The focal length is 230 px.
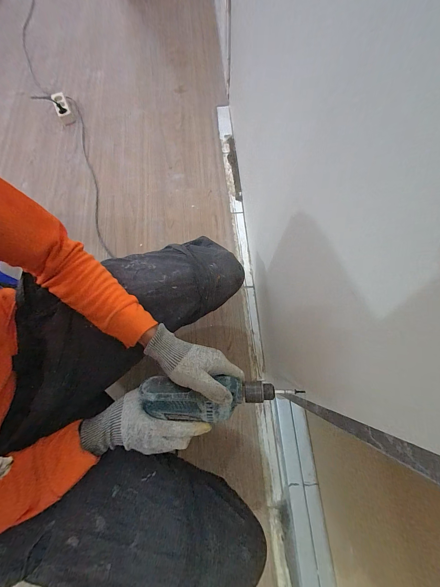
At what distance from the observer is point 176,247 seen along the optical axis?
21.20 inches

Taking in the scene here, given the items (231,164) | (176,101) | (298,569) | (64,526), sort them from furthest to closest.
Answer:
(176,101)
(231,164)
(298,569)
(64,526)

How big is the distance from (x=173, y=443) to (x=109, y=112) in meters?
1.400

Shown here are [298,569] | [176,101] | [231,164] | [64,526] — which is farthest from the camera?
[176,101]

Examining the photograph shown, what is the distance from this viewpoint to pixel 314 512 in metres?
0.569

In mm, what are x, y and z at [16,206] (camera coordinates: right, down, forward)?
(-281, -121, 322)

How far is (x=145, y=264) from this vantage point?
19.47 inches

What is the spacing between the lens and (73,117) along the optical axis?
103.1 cm

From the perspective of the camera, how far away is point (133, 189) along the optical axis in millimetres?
944

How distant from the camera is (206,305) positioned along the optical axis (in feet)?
1.755

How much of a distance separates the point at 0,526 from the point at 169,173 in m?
1.044

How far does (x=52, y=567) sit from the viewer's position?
1.056 ft

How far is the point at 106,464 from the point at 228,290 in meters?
0.389

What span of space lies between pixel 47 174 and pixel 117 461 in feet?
3.867

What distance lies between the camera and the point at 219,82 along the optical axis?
1.129 meters

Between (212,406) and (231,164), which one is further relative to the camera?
(231,164)

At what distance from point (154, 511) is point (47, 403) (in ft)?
0.807

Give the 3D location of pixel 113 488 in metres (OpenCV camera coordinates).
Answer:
(-0.167, 0.305, 0.375)

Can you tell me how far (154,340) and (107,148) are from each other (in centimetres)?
103.4

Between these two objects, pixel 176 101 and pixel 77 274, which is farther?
pixel 176 101

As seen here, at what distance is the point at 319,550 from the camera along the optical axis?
55.5 centimetres

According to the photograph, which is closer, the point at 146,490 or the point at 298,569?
the point at 146,490

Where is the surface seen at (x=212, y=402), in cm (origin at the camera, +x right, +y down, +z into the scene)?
(-1.2, 16.9, 36.7)
